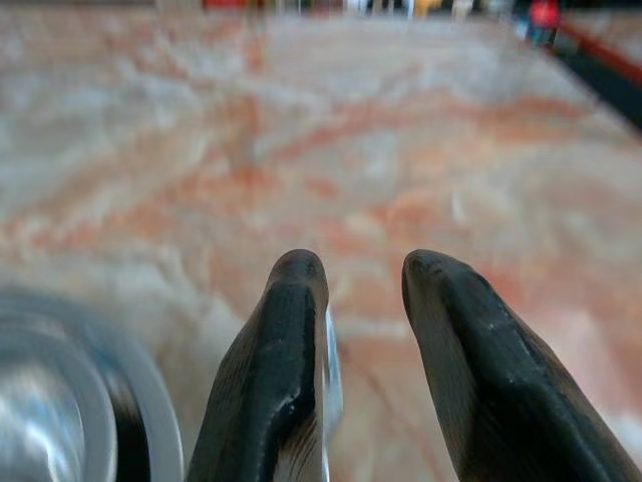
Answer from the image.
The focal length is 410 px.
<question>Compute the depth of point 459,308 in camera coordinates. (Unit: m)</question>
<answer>0.069 m</answer>
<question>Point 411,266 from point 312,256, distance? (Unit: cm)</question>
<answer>2.7 cm</answer>
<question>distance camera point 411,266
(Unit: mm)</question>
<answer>103 mm</answer>
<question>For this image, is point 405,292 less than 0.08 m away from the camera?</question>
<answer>no</answer>
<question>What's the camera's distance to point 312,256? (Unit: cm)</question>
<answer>11.3 cm</answer>
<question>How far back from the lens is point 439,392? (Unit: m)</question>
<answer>0.082 m</answer>
